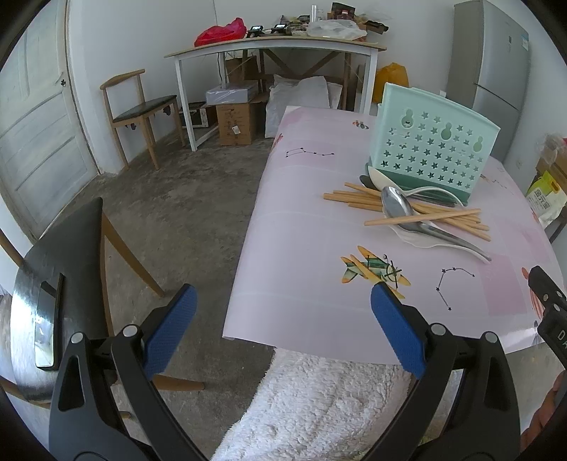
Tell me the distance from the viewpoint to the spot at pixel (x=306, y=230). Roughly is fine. 20 centimetres.
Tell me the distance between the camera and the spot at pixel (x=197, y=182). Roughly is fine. 108 centimetres.
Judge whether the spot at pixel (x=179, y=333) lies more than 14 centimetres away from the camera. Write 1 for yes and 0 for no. 0
